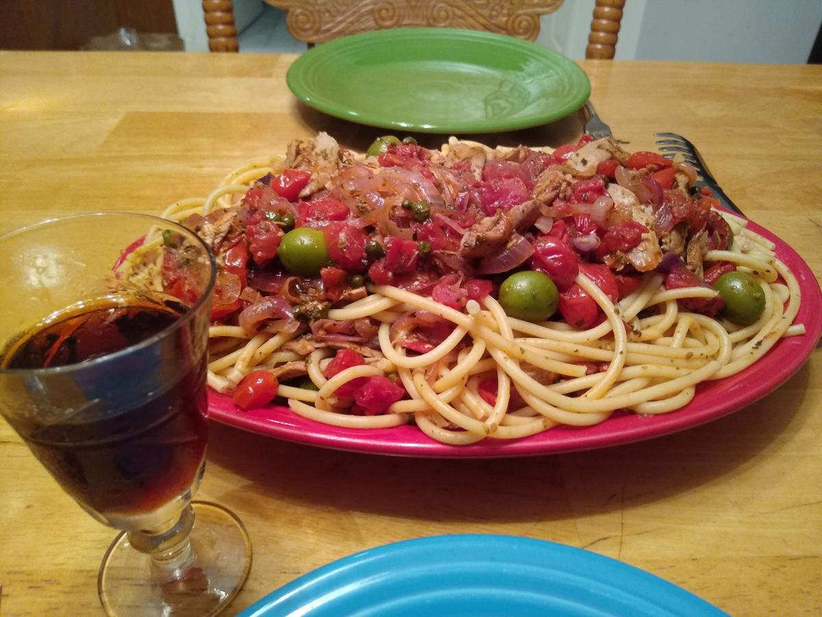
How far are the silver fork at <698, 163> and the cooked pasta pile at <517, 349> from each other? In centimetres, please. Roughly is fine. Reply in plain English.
The distance separating the silver fork at <698, 163> and the cooked pasta pile at <517, 349> is roughly 25 centimeters.
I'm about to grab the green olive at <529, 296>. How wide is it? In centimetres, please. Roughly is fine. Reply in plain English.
The physical width of the green olive at <529, 296> comes out to 2 centimeters.
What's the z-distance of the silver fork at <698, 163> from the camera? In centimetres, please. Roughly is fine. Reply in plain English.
From where the picture was taken, the silver fork at <698, 163> is about 55 centimeters away.
